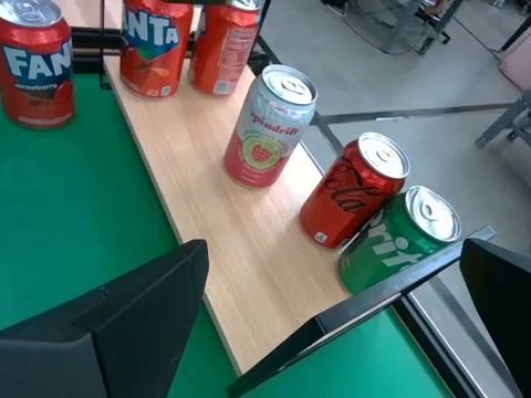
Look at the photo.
Give the true size of the red cola can at pixel (366, 176) along its longest axis.
~5.0in
How wide do my fingers need to spread to hold the pale can at pixel (274, 117)?
~2.4in
Measure the width of the red cola can at pixel (366, 176) from the image.
~2.3in
